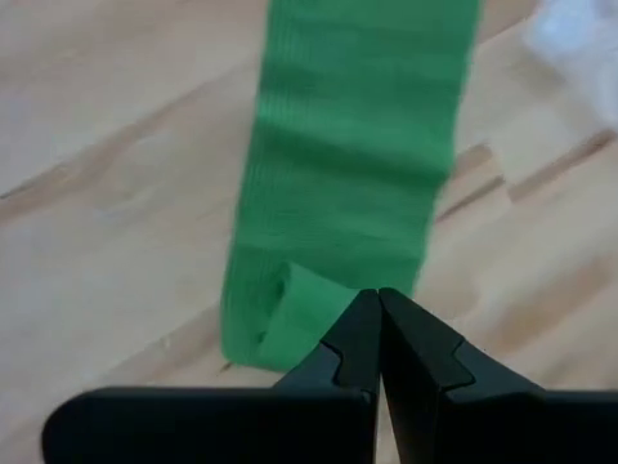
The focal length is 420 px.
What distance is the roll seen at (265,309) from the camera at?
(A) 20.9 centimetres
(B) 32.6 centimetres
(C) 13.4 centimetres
(A)
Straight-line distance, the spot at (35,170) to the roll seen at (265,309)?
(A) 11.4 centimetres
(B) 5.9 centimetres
(A)
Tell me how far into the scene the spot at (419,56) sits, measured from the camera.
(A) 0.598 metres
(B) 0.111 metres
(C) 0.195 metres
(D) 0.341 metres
(C)
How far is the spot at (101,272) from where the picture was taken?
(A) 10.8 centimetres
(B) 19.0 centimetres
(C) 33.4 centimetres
(B)
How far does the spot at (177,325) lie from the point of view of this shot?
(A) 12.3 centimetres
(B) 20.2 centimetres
(B)
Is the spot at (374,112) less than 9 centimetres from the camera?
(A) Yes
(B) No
(B)
